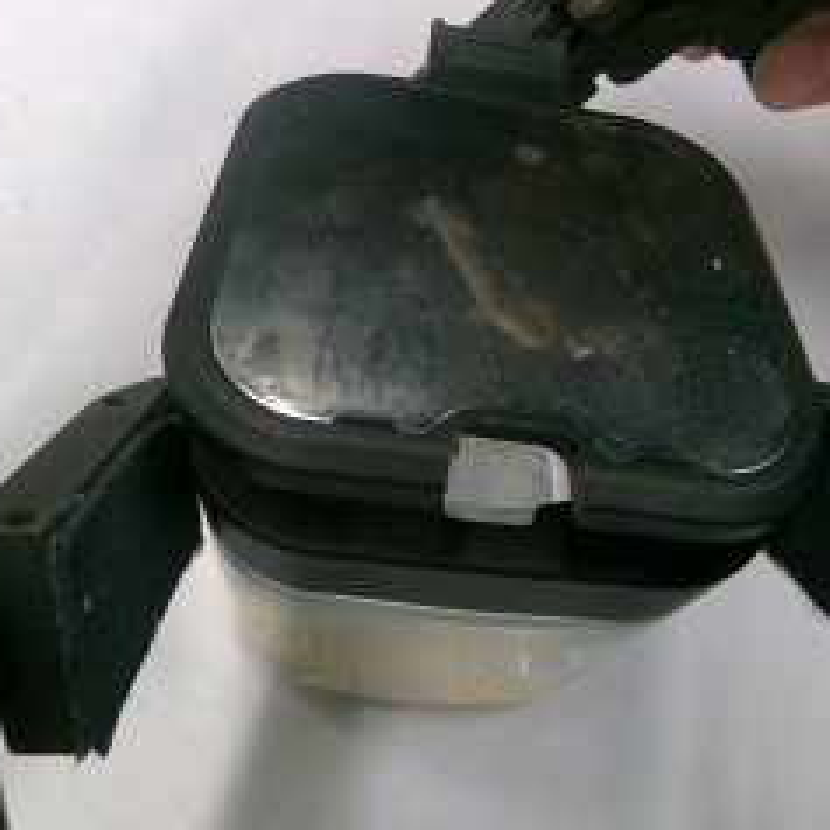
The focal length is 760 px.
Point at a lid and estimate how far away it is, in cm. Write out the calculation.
Location: (481, 271)
Endpoints: (192, 265), (797, 341)
Size in the image = sqrt((797 - 192)**2 + (341 - 265)**2) = 610 px
True size ~ 7.0 cm
Distance from the camera = focal length * true size / size in the image = 760 * 7.0 / 610 = 8.7 cm
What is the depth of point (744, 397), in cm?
8.3
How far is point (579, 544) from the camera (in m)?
0.083
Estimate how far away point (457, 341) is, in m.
0.082
